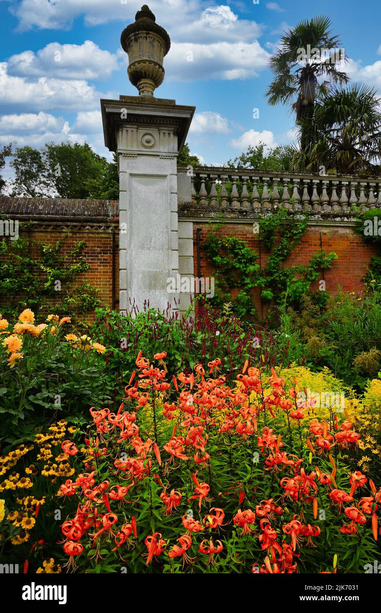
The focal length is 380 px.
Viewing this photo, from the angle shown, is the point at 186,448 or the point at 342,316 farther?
the point at 342,316

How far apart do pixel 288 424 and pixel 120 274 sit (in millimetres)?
4744

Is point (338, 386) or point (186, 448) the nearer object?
point (186, 448)

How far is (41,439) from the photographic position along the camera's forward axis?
2.44 metres

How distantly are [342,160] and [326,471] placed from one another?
15.8 metres

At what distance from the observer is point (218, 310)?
732cm

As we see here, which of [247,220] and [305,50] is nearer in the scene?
[247,220]

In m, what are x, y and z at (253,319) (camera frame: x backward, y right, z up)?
(-7.66, 1.26, -0.27)

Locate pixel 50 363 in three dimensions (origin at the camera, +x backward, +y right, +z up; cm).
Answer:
(-303, -111, -45)

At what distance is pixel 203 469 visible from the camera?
1938 mm

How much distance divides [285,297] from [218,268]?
146 cm

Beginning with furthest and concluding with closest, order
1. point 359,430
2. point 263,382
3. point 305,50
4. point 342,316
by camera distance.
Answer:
point 305,50 > point 342,316 > point 263,382 > point 359,430

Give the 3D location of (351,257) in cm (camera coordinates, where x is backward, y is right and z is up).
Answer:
(-845, 356, 107)

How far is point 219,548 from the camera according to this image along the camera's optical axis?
1.39m

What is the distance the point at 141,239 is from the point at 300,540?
5.66 m

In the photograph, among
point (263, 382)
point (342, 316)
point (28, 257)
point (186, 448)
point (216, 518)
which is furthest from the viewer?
point (28, 257)

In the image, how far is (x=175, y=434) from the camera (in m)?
2.21

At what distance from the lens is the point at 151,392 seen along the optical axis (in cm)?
247

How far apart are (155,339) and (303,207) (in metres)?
5.59

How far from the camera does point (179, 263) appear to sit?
7.34 meters

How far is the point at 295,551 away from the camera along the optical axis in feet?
5.58
